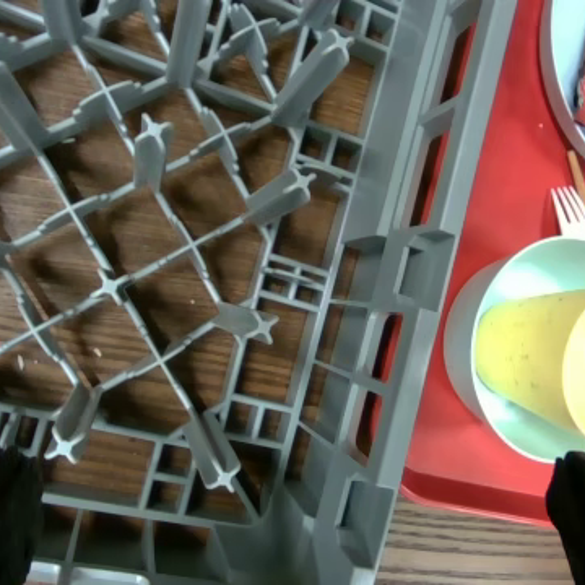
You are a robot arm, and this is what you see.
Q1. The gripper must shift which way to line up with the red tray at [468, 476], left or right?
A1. right

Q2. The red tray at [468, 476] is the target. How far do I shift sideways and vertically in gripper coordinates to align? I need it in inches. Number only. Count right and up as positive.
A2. 4.0, -6.5

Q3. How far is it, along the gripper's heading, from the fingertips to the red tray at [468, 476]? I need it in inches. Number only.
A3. 6.5

